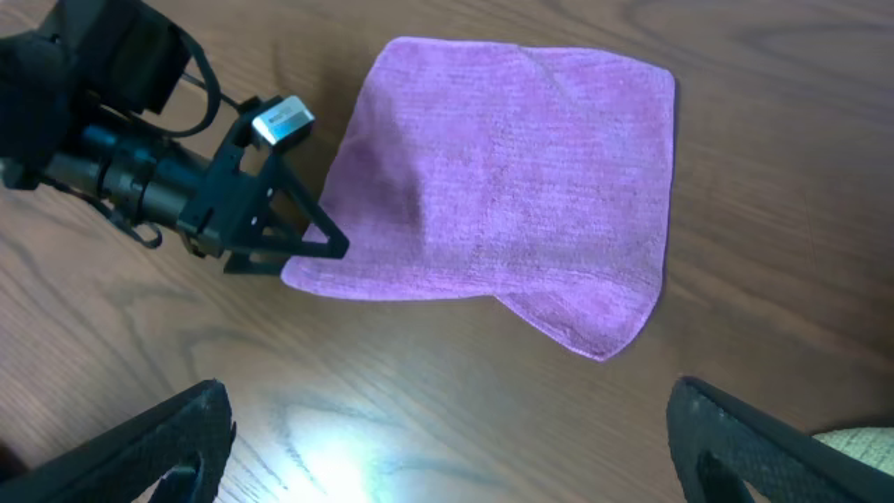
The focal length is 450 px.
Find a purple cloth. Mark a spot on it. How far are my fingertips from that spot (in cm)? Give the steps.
Where the fingertips would meet: at (441, 416), depth ≈ 9.5 cm
Purple cloth: at (497, 190), depth ≈ 39.2 cm
Ahead = object depth − fingertip depth = 39.2 − 9.5 = 29.7 cm
Right of the fingertips ≈ 4.8 cm
Down from the fingertips ≈ -8.6 cm
Distance = √(ahead² + right² + down²) = √(29.7² + 4.8² + (-8.6)²) = 31.3 cm
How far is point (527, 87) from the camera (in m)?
0.418
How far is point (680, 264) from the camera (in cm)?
34.2
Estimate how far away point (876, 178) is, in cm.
33.5
